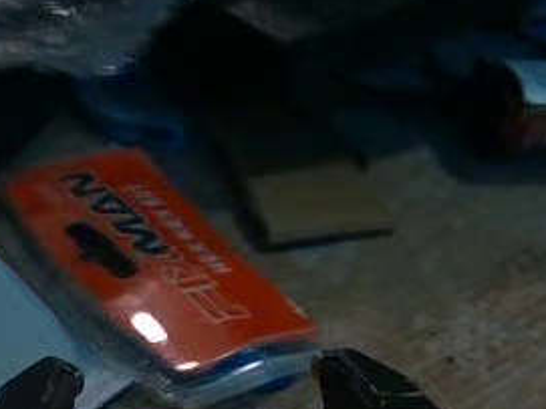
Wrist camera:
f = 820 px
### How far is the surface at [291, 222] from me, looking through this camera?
27 cm.

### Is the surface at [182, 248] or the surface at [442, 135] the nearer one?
The surface at [182, 248].

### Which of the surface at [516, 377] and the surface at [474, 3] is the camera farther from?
The surface at [474, 3].

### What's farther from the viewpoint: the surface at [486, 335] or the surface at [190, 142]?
The surface at [190, 142].

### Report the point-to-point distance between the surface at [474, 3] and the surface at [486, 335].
11 cm.

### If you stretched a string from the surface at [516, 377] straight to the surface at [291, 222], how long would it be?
8 cm.

